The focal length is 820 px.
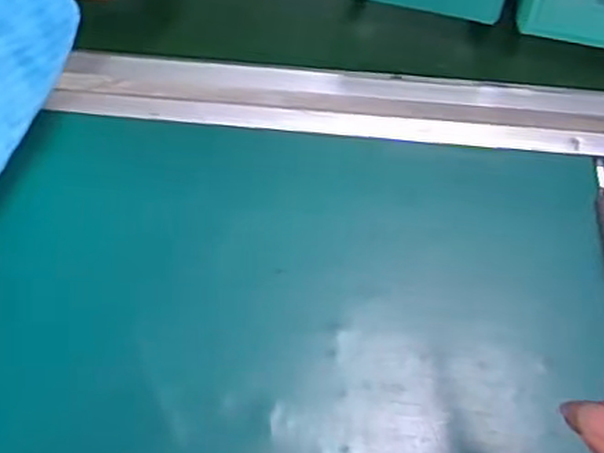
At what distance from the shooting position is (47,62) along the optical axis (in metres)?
0.351

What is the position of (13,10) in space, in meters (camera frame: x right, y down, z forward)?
(-0.121, -0.090, 0.330)

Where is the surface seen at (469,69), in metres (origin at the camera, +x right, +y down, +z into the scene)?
(0.090, -0.086, 0.450)

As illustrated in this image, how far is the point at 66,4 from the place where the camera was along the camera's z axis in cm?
34.6

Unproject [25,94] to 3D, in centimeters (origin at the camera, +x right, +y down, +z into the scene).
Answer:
(-12.2, -5.8, 35.0)

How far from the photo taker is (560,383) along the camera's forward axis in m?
0.387

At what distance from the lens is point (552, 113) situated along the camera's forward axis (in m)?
0.445

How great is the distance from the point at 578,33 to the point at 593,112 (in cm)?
4.4

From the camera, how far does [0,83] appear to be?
0.338 metres

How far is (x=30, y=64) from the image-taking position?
346mm

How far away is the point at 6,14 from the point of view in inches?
12.92

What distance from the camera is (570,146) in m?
0.438

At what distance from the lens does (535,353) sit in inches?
15.71
